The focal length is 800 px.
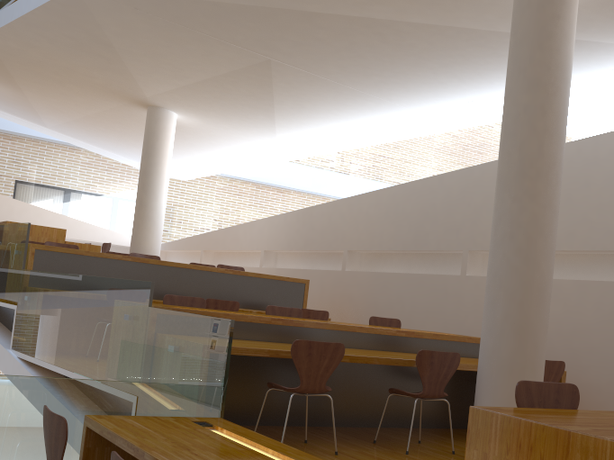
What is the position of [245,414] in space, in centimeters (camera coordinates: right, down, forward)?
(-44, 132, 565)

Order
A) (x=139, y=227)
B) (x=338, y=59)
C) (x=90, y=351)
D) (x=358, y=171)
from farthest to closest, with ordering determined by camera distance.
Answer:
(x=139, y=227), (x=358, y=171), (x=338, y=59), (x=90, y=351)

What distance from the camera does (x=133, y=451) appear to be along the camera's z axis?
337cm

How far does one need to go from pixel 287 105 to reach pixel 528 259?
5.33 meters

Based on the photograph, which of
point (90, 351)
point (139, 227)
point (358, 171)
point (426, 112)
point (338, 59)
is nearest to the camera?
point (90, 351)

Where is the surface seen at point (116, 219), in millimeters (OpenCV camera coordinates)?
(-3704, -207, 15580)

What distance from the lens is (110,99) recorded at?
11620 mm

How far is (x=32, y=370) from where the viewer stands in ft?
23.1

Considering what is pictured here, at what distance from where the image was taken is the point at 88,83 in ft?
36.2

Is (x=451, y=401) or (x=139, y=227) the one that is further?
(x=139, y=227)

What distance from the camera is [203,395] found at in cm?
436

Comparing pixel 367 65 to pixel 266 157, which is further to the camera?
pixel 266 157

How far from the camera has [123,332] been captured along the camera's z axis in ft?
18.4

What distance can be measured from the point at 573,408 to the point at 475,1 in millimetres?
3630

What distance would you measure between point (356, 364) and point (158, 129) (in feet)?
20.6

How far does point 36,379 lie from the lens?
156 inches

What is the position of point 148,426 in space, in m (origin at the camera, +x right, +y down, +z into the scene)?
(-0.77, 0.96, 3.86)

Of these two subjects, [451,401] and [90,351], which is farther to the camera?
[451,401]

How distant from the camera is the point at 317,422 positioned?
5.97 metres

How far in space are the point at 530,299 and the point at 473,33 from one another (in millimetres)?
2695

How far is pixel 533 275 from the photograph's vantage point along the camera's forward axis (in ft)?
16.8

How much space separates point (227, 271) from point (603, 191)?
13.1 ft

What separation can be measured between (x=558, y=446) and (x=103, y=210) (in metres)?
13.9
